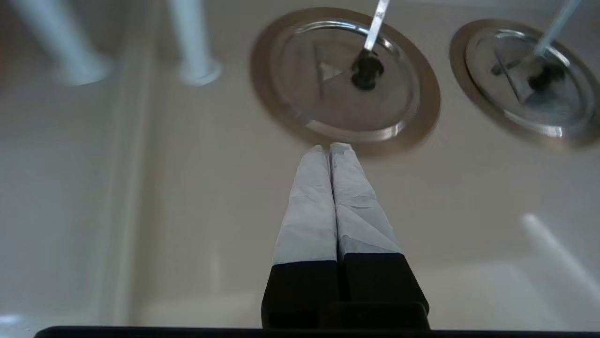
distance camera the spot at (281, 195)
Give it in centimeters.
It's roughly 42.1 centimeters from the lens.
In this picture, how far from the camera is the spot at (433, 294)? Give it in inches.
15.4 inches from the camera.
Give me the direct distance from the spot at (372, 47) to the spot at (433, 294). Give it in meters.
I'd say 0.416 meters.
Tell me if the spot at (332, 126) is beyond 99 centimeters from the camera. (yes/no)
No
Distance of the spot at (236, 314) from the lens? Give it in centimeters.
About 35.6 centimeters from the camera.
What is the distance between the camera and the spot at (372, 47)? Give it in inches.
21.5 inches from the camera.
